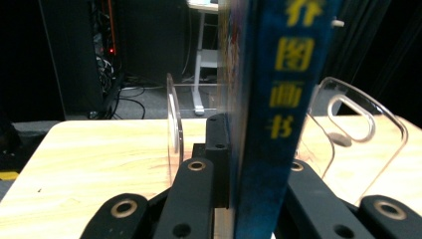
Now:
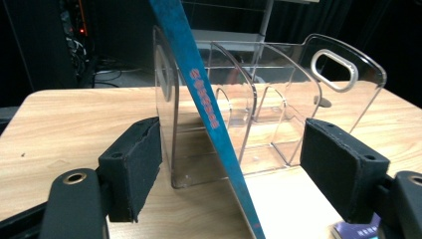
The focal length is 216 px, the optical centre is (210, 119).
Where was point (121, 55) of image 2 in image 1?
[146, 73]
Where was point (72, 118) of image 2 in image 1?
[88, 151]
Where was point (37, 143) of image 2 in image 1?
[53, 178]
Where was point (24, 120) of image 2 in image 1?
[45, 153]
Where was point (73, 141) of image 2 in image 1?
[86, 178]
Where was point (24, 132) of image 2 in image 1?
[44, 166]
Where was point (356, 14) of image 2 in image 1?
[384, 38]
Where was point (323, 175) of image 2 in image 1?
on the gripper
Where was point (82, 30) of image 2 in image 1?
[111, 50]
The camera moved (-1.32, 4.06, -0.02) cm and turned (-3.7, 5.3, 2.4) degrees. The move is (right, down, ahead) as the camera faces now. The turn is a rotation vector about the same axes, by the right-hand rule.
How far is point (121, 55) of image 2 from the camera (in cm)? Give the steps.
In image 1: (146, 73)
Lens distortion: small
Corrected for the turn = (146, 73) rotated by (3.7, -5.3, -2.4) degrees = (120, 60)
Parallax in y = 60 - 55 = 5 px, too small to triangulate
Estimated depth ~ 169.9 cm
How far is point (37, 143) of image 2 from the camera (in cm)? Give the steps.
In image 1: (53, 178)
Lens distortion: small
Corrected for the turn = (53, 178) rotated by (3.7, -5.3, -2.4) degrees = (26, 174)
Parallax in y = 174 - 143 = 31 px
Pixels from centre = 174 - 119 = 55 px
Depth = (focal length * move down - pixels from centre * move ahead) / parallax = (216 * 4.06 - 55 * (-0.02)) / 31 = (876.96 - (-1.1)) / 31 = 878.06 / 31 = 28.3 cm
